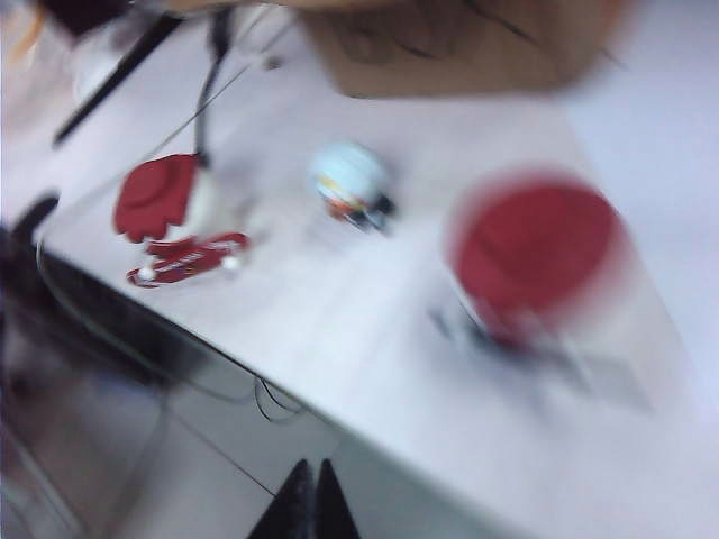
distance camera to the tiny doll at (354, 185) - 28.1 cm.
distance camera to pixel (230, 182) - 39.6 cm.
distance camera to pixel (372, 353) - 26.6 cm.
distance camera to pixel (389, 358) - 26.1 cm.
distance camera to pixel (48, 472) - 140.3 cm.
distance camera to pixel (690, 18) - 30.8 cm.
